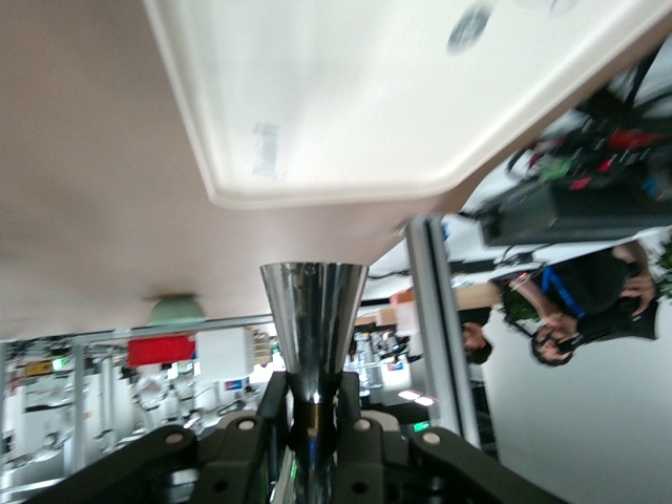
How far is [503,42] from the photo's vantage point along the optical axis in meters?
0.21

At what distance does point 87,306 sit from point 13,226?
2.068ft

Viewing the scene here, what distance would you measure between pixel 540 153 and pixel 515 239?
0.547 ft

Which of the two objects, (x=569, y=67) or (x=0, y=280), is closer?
(x=569, y=67)

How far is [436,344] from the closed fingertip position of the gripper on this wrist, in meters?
0.30

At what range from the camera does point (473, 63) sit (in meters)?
0.22

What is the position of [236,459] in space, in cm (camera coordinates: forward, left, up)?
(9.7, 2.5, -4.9)

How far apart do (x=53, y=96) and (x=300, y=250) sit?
1.440 ft

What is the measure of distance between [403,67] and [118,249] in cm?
42.9

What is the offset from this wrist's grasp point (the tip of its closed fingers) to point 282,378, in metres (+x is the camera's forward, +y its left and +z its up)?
(-0.014, 0.011, 0.017)

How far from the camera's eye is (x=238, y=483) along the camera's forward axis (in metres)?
0.09

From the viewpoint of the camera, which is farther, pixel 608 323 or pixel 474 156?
pixel 608 323

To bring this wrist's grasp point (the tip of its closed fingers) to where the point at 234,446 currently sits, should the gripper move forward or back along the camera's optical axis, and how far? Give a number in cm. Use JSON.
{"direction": "back", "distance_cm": 5.7}

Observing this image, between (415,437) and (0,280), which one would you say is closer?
(415,437)

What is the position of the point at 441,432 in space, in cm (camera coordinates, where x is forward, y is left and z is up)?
(11.1, -2.8, -4.8)

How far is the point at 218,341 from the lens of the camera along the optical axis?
2.35 meters

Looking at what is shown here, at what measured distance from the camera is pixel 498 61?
222mm

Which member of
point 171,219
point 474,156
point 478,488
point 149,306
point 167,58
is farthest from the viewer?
point 149,306

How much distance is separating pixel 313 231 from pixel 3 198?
1.030 ft

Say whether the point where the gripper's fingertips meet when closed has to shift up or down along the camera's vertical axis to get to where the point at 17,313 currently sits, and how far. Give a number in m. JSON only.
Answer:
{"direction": "down", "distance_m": 0.066}

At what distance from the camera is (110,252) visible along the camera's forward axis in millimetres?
508

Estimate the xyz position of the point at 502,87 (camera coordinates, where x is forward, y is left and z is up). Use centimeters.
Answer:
(24.8, -10.0, 10.4)

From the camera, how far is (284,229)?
50.3 centimetres

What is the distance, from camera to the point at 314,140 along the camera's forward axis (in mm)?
286

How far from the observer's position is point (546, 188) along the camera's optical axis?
0.42 meters

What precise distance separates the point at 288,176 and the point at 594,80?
0.22m

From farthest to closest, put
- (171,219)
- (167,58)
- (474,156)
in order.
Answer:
1. (171,219)
2. (474,156)
3. (167,58)
